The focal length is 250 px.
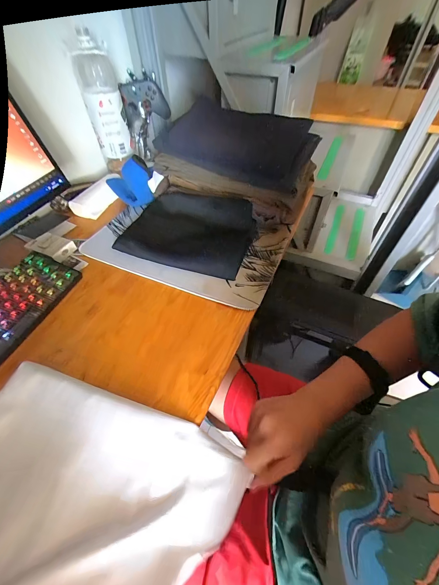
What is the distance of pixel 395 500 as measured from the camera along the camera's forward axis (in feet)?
0.828

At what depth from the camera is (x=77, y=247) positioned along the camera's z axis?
1.860 feet

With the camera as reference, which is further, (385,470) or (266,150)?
(266,150)

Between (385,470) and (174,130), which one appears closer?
(385,470)

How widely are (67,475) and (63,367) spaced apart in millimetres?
153

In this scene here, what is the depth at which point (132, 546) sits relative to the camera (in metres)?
0.261

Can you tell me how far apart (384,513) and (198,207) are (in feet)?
1.880

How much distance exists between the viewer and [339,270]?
1.017 metres

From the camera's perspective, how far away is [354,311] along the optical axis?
106.0cm

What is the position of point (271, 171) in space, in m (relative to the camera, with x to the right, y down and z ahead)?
(0.169, -0.395, 0.828)

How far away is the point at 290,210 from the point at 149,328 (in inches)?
17.12

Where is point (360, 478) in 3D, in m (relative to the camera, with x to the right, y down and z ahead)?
(0.178, 0.235, 0.321)

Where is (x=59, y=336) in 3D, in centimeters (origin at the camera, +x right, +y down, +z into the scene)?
(-26.8, 7.3, 42.5)

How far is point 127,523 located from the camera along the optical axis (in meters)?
0.271

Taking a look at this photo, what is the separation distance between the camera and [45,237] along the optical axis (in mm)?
558

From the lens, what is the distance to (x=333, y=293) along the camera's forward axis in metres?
1.038

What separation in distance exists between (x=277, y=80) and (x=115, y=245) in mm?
571

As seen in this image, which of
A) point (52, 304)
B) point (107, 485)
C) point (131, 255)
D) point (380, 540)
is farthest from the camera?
point (131, 255)

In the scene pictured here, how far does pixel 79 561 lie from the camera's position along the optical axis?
0.245 meters

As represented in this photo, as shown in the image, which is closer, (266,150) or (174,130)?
(266,150)

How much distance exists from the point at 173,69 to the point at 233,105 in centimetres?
22.9

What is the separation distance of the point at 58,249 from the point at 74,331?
0.215 meters

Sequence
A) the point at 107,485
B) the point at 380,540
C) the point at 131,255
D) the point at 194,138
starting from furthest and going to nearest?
1. the point at 194,138
2. the point at 131,255
3. the point at 107,485
4. the point at 380,540
